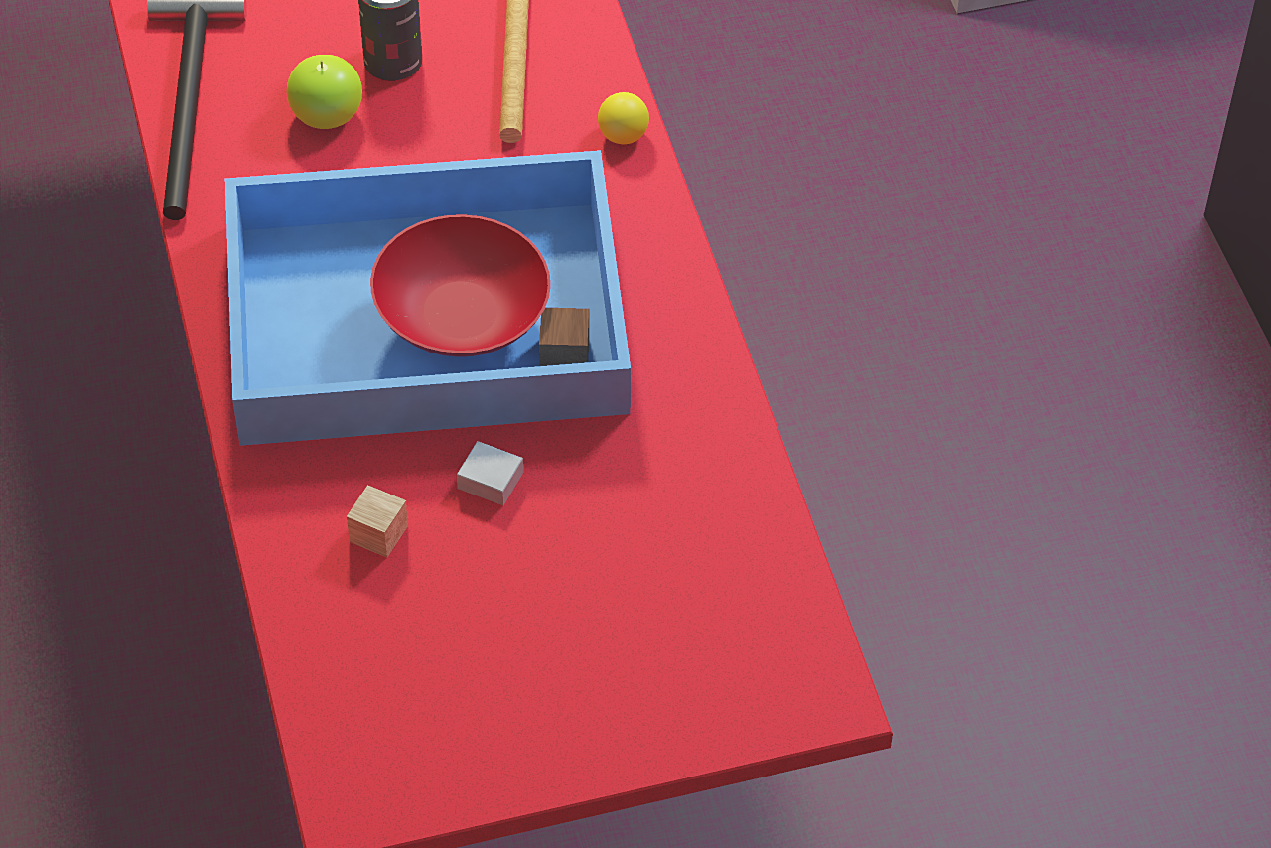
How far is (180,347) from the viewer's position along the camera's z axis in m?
4.09

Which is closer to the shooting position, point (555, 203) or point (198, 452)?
point (555, 203)

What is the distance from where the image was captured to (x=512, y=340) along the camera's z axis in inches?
120.41

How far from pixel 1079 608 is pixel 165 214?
4.326 feet

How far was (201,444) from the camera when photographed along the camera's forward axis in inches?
157.09

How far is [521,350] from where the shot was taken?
3133mm

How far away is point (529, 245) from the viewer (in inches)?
123.58

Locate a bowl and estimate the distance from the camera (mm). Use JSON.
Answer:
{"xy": [460, 285], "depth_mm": 3156}

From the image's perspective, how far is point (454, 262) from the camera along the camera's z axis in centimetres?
316.6

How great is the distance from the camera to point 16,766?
3.69 m

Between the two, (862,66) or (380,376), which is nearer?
(380,376)

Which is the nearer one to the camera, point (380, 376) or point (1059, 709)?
point (380, 376)

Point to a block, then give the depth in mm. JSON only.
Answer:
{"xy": [490, 473], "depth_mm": 3007}

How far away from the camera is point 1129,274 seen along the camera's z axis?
13.729 feet

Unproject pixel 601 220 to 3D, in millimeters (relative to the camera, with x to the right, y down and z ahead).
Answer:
(-36, -213, 3148)

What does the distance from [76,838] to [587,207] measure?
3.386ft

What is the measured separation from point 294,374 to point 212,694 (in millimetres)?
770

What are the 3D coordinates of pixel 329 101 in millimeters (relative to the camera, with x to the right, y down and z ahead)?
(-334, -351, 3272)

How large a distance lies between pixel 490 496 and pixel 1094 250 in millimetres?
1471
